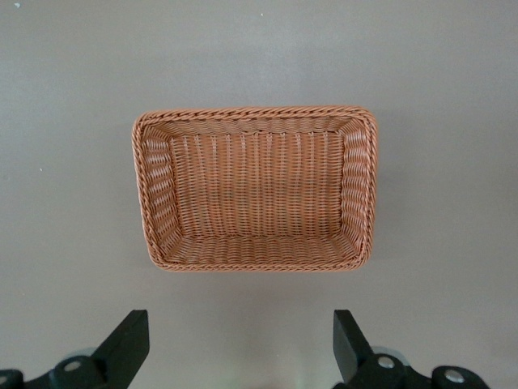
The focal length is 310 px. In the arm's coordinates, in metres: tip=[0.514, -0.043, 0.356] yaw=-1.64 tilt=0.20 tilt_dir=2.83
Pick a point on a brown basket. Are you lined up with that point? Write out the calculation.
Brown basket: at (154, 195)
Going straight down, the gripper lands at: (265, 174)
Gap right in the picture ≈ -0.167 m
Gap up in the picture ≈ -0.022 m
Picture right, in the arm's axes = (cos(yaw), sin(yaw)) = (cos(-1.64), sin(-1.64)) = (-0.069, -0.998)
Picture up, in the arm's axes = (-sin(yaw), cos(yaw)) = (0.998, -0.069)
Move = gap right × picture right + gap up × picture up = -0.167 × (-0.069, -0.998) + (-0.022) × (0.998, -0.069) = (-0.010, 0.168) m
Target = tip + move = (0.514, -0.043) + (-0.010, 0.168) = (0.504, 0.125) m
Length of the move = √((-0.010)² + 0.168²) = 0.168 m
Lined up (within 0.02 m)? 0.168 ≥ 0.02, so no
